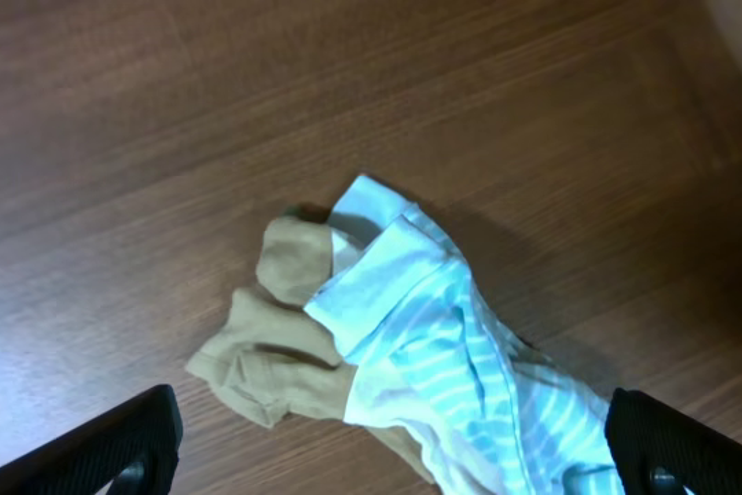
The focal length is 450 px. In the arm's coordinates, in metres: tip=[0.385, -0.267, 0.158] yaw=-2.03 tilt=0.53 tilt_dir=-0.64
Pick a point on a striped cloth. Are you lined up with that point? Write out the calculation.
Striped cloth: at (406, 315)
Spot straight below the gripper: (378, 343)
Error right in the picture ≈ 0.013 m
Error up in the picture ≈ 0.013 m
Picture right, in the arm's axes = (cos(yaw), sin(yaw)) = (cos(-2.03), sin(-2.03)) = (-0.443, -0.896)
Picture up, in the arm's axes = (-sin(yaw), cos(yaw)) = (0.896, -0.443)
Move = error right · picture right + error up · picture up = 0.013 · (-0.443, -0.896) + 0.013 · (0.896, -0.443) = (0.006, -0.017) m
Goal = tip + move = (0.385, -0.267) + (0.006, -0.017) = (0.391, -0.284) m
Distance to move = √(0.006² + (-0.017)²) = 0.018 m
Lined up (within 0.02 m)? 0.018 < 0.02, so yes
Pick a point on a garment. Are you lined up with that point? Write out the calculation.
Garment: at (268, 363)
Spot straight below the gripper: (378, 343)
Error right in the picture ≈ -0.055 m
Error up in the picture ≈ -0.014 m
Picture right, in the arm's axes = (cos(yaw), sin(yaw)) = (cos(-2.03), sin(-2.03)) = (-0.443, -0.896)
Picture up, in the arm's axes = (-sin(yaw), cos(yaw)) = (0.896, -0.443)
Move = error right · picture right + error up · picture up = -0.055 · (-0.443, -0.896) + (-0.014) · (0.896, -0.443) = (0.012, 0.055) m
Goal = tip + move = (0.385, -0.267) + (0.012, 0.055) = (0.397, -0.212) m
Distance to move = √(0.012² + 0.055²) = 0.056 m
Lined up (within 0.02 m)? 0.056 ≥ 0.02, so no
